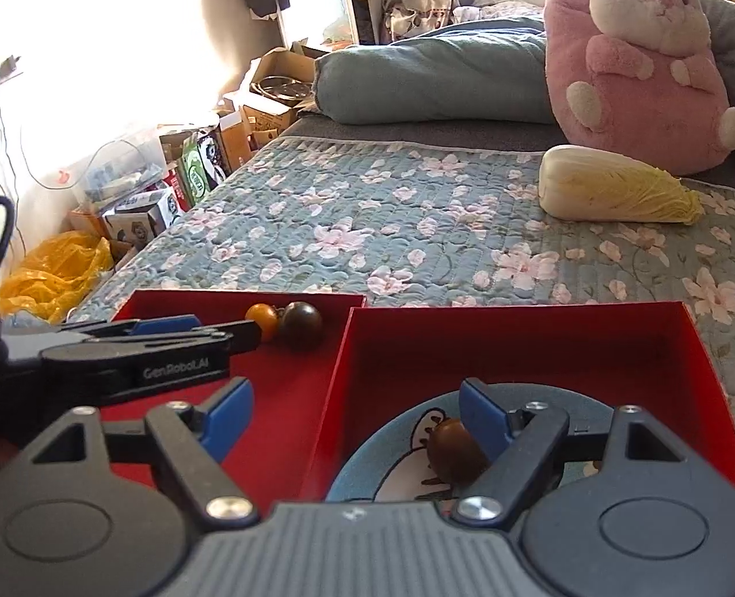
[INFO] the surface at <329, 202> camera range: 21 inches
[INFO] the surface at <540, 366> camera range: 11 inches
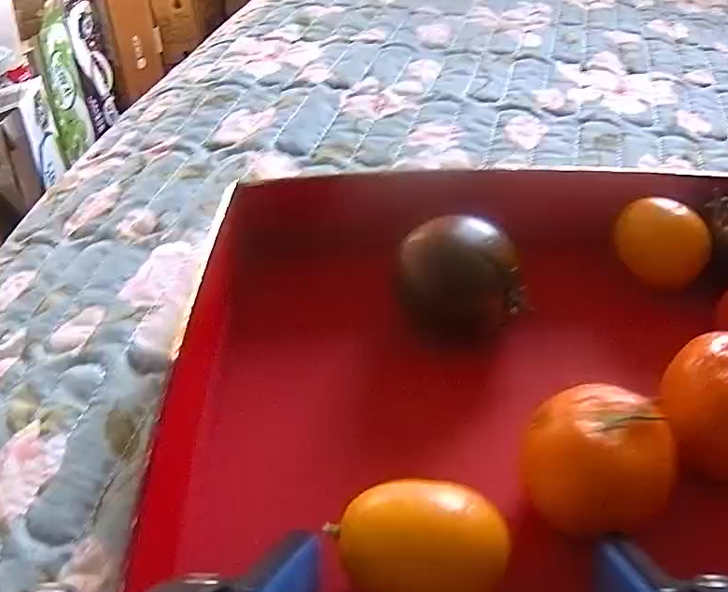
[INFO] the surface at <572, 583> camera range: 6 inches
[INFO] the surface at <499, 18> camera range: 17 inches
